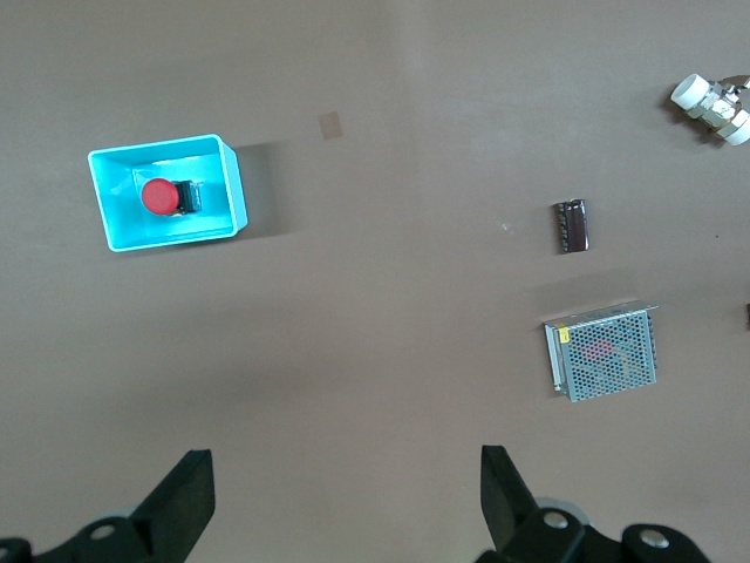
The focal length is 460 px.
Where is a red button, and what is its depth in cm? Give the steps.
Location: (159, 196)
Opposite edges: (142, 196), (178, 196)
Span in pixels = 178 − 142 = 36 px
True span ≈ 3.7 cm
Distance from the camera = focal length × true span ÷ span in pixels = 460 × 3.7 ÷ 36 = 47.3 cm
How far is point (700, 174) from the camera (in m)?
0.554
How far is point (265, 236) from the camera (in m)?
0.565
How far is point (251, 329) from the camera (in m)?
0.585
